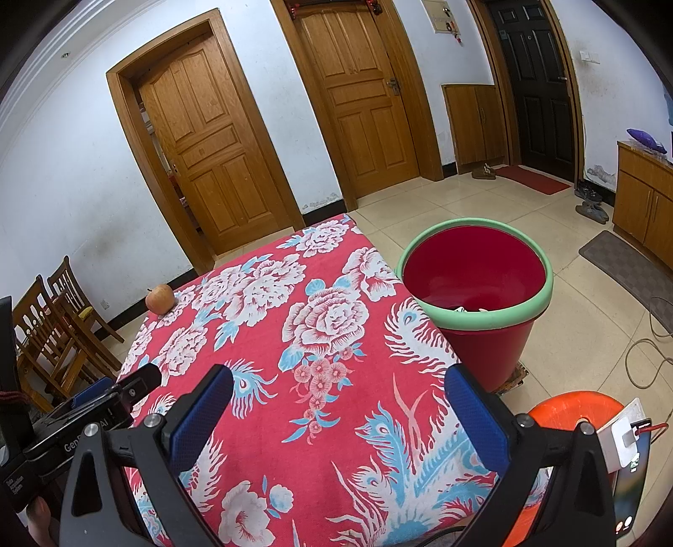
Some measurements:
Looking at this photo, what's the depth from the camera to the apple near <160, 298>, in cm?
46.0
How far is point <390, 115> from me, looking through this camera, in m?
1.870
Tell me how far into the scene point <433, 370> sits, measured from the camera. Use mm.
219
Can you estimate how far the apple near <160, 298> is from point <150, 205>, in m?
1.613
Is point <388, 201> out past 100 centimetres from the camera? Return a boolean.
true
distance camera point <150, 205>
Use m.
1.499
